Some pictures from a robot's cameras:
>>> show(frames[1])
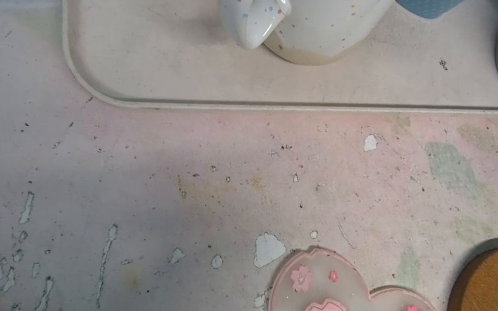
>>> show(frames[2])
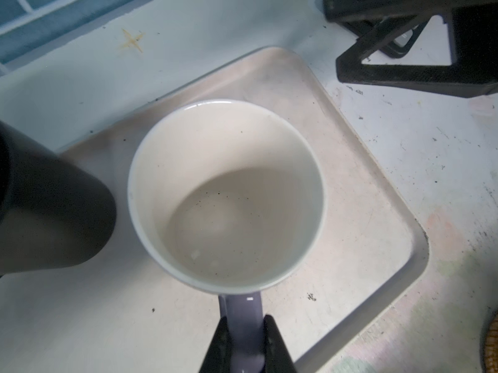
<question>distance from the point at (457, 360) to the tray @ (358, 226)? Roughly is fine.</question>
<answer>About 148 mm.</answer>
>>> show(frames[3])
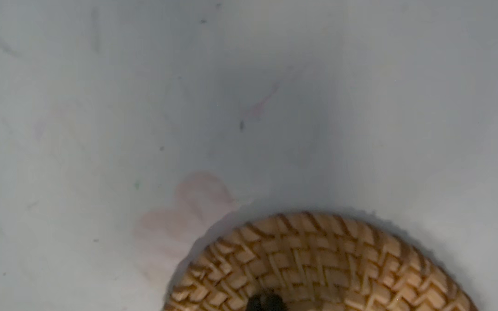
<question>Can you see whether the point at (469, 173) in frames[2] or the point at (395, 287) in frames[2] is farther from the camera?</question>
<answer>The point at (469, 173) in frames[2].</answer>
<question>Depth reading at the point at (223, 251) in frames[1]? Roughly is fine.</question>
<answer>About 195 mm.</answer>
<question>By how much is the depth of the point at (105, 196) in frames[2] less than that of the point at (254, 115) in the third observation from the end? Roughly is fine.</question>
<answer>49 mm.</answer>
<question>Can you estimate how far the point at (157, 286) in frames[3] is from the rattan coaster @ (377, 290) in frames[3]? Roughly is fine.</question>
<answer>About 71 mm.</answer>
